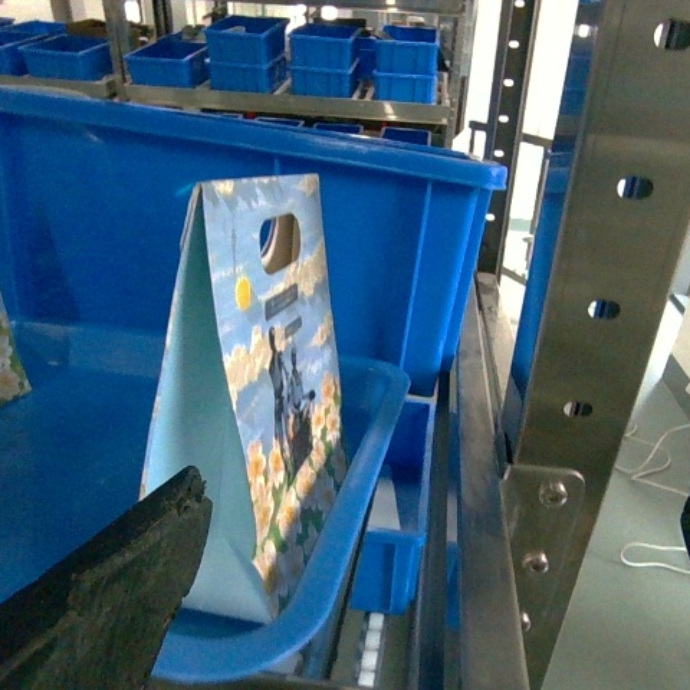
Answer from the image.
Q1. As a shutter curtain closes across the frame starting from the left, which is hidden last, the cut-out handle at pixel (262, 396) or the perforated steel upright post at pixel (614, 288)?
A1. the perforated steel upright post

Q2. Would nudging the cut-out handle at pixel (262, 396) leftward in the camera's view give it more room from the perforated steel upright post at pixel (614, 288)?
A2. yes

